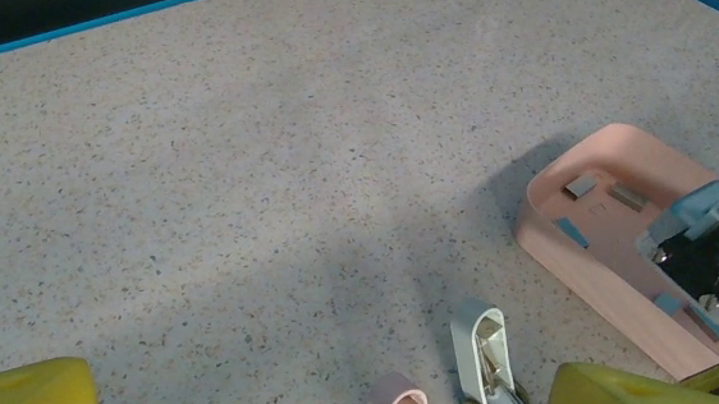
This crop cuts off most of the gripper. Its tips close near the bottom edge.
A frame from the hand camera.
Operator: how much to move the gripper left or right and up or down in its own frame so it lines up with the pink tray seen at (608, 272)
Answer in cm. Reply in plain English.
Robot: Move the gripper 16.6 cm right and 9.2 cm down.
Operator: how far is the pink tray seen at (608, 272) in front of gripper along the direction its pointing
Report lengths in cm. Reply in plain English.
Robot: About 17.3 cm.
